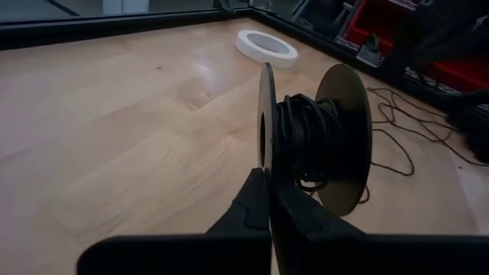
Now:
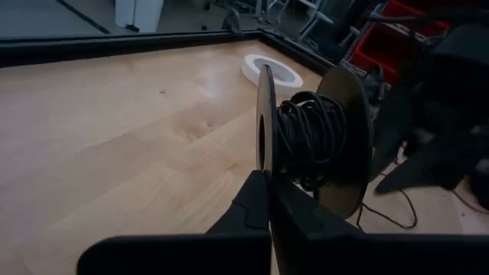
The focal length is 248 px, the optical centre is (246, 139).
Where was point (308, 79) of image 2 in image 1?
[303, 53]
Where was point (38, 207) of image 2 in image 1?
[54, 169]
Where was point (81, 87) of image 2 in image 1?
[80, 66]
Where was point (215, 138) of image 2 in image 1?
[215, 107]
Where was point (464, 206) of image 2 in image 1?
[462, 160]
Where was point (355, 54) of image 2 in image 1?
[350, 30]
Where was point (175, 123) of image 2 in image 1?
[175, 95]
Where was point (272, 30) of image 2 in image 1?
[263, 7]
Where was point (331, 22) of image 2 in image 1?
[324, 0]
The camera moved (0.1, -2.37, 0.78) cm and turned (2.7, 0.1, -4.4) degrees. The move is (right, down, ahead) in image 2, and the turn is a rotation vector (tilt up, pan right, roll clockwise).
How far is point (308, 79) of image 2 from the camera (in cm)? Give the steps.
Same point in image 1: (303, 53)
Lens distortion: small
Corrected for the turn = (303, 53) rotated by (-2.7, -0.1, 4.4) degrees = (308, 70)
Shift in y = 70 - 79 = -9 px, too small to triangulate
Depth by eye: about 53.0 cm
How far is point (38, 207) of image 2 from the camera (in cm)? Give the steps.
Same point in image 1: (54, 169)
Lens distortion: small
Corrected for the turn = (54, 169) rotated by (-2.7, -0.1, 4.4) degrees = (50, 166)
Shift in y = 166 - 207 = -41 px
Pixels from centre = 166 - 139 = 27 px
Depth = (focal length * move down - pixels from centre * move ahead) / shift = (248 * (-2.37) - 27 * 0.78) / (-41) = (-587.76 - 21.06) / (-41) = -608.82 / (-41) = 14.8 cm
